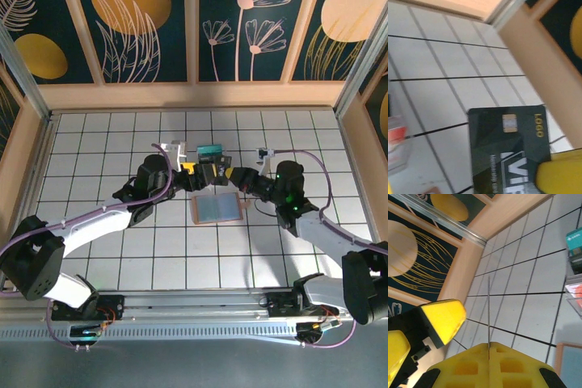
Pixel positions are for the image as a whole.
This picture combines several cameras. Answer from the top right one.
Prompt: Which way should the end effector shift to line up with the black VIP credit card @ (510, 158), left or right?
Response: Right

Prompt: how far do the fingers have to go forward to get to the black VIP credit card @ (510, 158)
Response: Approx. 4.5 cm

